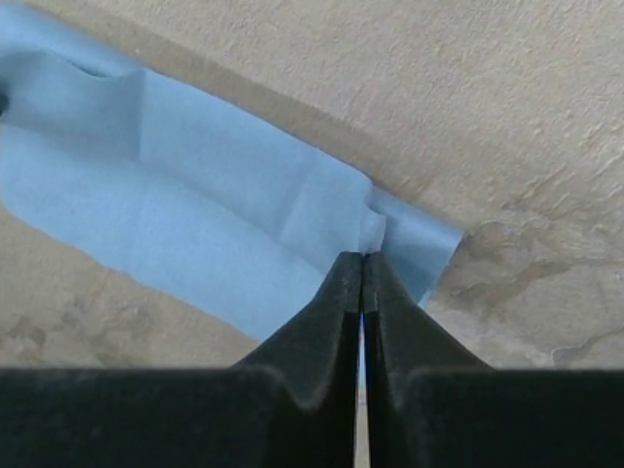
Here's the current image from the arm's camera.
pixel [131, 195] camera distance (millimeters) = 180
pixel [506, 32] camera distance (millimeters) = 134
pixel [550, 325] camera distance (millimeters) = 160
pixel [264, 15] camera distance (millimeters) = 150
pixel [349, 287] camera distance (millimeters) = 116
